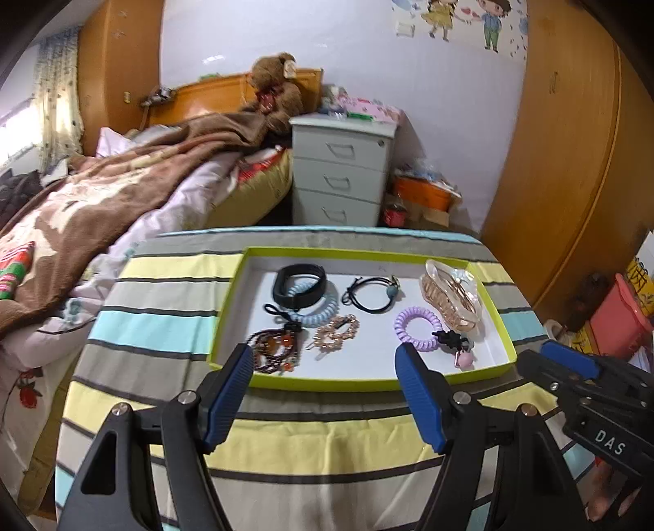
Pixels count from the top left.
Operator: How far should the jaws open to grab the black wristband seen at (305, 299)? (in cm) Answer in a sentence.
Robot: To fit around the black wristband seen at (305, 299), the fingers should spread 5.2 centimeters.
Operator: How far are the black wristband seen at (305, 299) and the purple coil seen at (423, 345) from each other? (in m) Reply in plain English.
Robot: Straight-line distance, the black wristband seen at (305, 299) to the purple coil seen at (423, 345): 0.122 meters.
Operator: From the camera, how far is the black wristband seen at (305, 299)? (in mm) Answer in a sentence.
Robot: The estimated depth of the black wristband seen at (305, 299) from the camera is 235 millimeters.
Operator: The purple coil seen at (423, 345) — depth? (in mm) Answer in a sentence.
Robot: Relative to the camera, the purple coil seen at (423, 345) sits at a depth of 222 millimeters.
